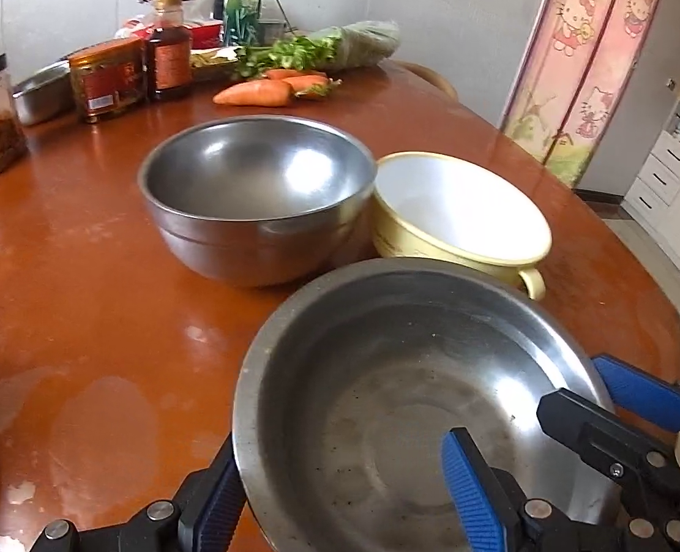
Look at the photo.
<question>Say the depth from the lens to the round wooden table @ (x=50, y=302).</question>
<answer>approximately 17.3 cm</answer>
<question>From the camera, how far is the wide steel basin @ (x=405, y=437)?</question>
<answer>approximately 14.1 cm</answer>
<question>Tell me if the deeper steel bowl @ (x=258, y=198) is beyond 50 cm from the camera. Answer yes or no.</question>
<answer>no</answer>
